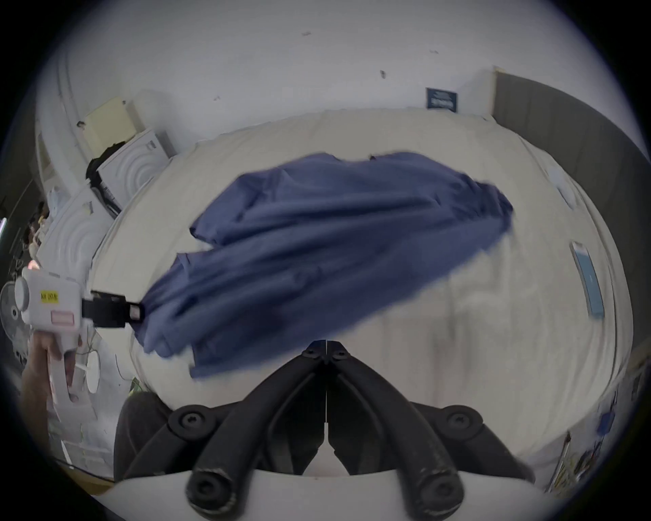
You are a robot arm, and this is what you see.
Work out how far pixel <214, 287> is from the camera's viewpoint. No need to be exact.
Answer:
It's 21 centimeters away.
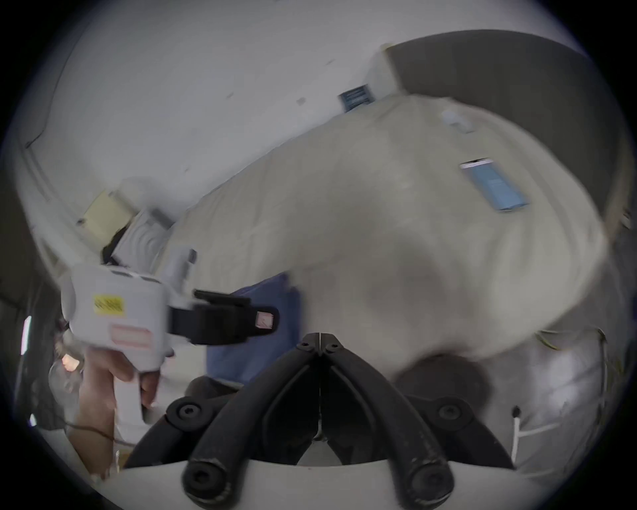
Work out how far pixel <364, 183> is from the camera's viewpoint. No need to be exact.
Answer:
It's 39 centimeters away.
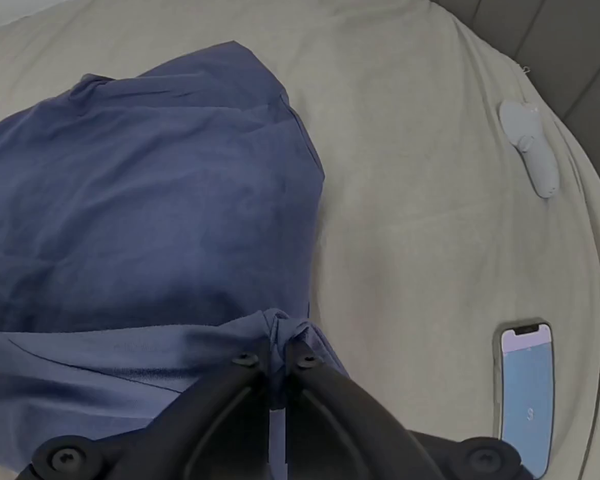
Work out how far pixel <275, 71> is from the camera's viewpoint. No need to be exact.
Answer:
It's 28 centimeters away.
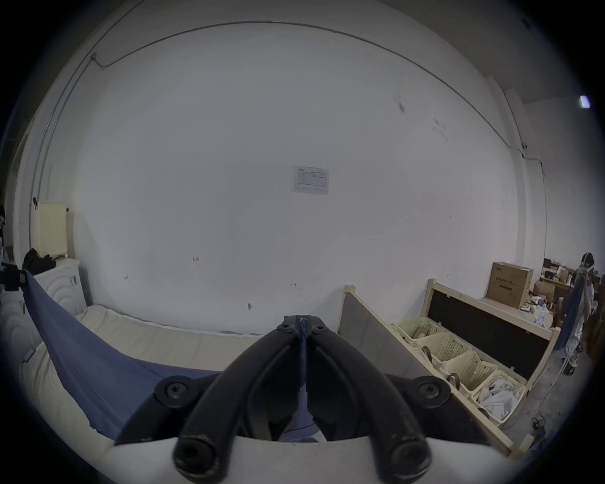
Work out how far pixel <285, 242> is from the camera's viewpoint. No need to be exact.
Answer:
It's 104 centimeters away.
